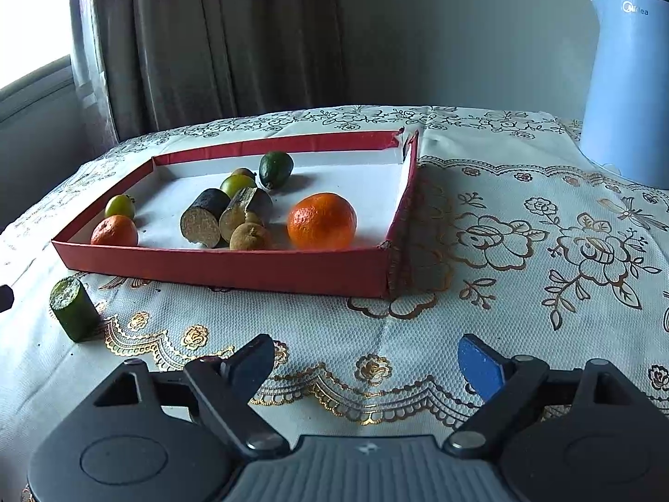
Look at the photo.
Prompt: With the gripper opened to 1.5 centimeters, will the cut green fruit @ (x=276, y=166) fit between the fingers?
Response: No.

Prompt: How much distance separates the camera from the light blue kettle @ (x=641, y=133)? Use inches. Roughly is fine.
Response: Approx. 11 inches.

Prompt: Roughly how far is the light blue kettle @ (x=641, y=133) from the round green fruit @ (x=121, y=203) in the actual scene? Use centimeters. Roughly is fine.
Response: Approx. 55 centimeters.

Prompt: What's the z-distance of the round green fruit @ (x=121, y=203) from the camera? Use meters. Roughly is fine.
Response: Approx. 0.28 meters.

